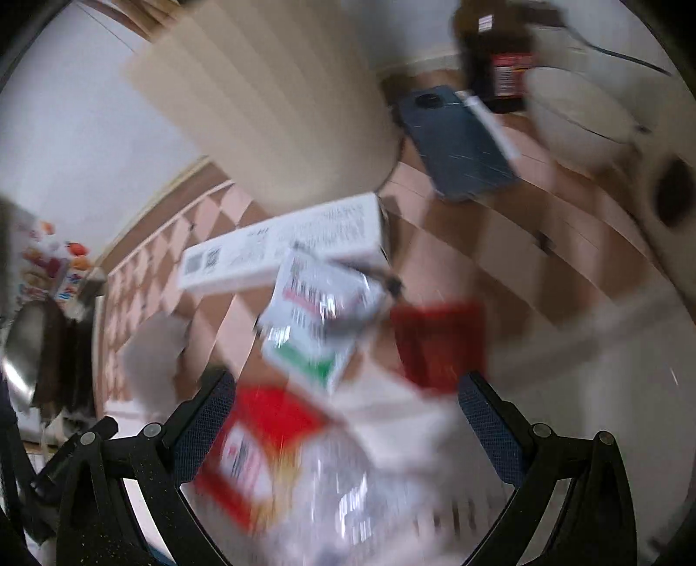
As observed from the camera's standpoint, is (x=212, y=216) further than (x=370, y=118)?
Yes

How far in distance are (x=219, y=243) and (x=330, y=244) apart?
12.2 centimetres

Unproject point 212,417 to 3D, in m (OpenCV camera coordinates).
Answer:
(-0.049, 0.043, 0.081)

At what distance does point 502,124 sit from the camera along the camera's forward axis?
7.19 inches

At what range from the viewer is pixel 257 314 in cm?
23.0

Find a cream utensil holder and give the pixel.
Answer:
(283, 100)

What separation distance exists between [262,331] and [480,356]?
17.1 cm

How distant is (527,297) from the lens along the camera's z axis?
150 millimetres

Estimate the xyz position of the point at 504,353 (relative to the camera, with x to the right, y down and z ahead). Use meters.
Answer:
(0.098, 0.035, 0.145)

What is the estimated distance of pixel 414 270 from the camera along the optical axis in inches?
7.17

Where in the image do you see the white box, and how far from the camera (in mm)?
[283, 243], 197 mm

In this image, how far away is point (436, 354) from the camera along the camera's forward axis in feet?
0.516

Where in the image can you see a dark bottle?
[500,57]

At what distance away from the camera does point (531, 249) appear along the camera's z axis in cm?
15.5

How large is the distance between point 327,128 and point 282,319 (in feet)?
0.446

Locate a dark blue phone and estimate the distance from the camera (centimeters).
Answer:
(457,144), 18.4 centimeters

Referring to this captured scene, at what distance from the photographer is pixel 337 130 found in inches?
5.80

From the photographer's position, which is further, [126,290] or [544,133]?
[126,290]

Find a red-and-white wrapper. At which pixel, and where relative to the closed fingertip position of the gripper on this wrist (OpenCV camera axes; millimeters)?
(257, 453), offset (-73, 87, 49)

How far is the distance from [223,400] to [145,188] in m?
0.387

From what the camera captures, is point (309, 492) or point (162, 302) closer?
point (309, 492)

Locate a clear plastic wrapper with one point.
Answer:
[348, 500]

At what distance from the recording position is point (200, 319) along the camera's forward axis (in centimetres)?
25.5
